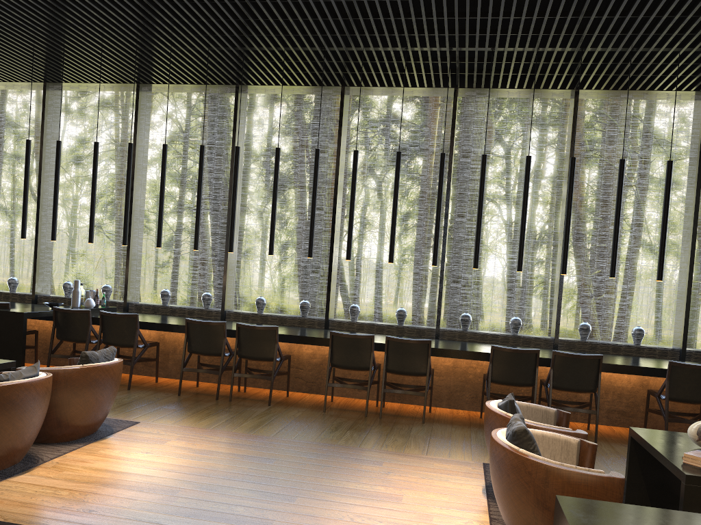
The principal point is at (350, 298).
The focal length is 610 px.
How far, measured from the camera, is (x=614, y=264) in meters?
6.43

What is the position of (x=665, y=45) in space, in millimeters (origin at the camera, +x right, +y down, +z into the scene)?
(3154, -2539, 6076)

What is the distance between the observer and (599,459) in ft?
16.8

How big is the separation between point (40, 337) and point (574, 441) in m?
6.73

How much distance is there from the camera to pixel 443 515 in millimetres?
3628

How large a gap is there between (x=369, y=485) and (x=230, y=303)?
16.3 ft

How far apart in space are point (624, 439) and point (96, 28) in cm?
713

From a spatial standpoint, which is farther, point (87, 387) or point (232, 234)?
point (232, 234)

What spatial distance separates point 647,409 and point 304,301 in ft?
14.4

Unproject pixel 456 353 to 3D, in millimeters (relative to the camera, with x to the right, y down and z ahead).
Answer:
(1125, 579, 6407)

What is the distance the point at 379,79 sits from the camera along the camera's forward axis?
7.92m

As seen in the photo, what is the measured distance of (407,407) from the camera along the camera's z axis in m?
6.66

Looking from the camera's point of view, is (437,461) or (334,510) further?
(437,461)

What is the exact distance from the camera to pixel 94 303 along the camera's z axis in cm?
777

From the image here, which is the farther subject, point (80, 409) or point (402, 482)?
point (80, 409)

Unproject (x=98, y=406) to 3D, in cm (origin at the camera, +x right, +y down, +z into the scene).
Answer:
(-191, 82, 459)

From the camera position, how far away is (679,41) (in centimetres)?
596

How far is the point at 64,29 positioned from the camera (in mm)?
6782

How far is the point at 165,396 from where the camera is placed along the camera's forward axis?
6338mm

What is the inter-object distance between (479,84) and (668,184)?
270cm

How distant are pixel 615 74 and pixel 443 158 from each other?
240 centimetres

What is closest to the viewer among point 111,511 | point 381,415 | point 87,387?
point 111,511

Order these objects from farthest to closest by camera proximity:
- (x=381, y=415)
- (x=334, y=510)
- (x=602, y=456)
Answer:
1. (x=381, y=415)
2. (x=602, y=456)
3. (x=334, y=510)
